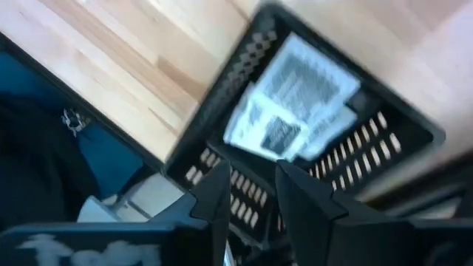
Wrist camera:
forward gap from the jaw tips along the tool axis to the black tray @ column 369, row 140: 5.4 cm
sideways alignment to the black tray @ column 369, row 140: 8.0 cm to the right
